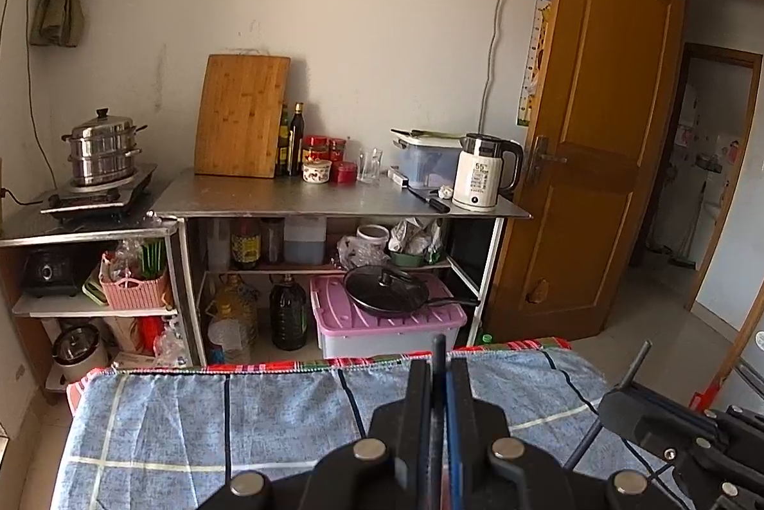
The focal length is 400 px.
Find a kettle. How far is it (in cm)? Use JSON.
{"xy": [481, 158], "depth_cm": 120.5}
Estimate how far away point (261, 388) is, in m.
0.46
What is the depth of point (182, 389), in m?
0.42
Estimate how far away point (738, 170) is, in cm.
211.3
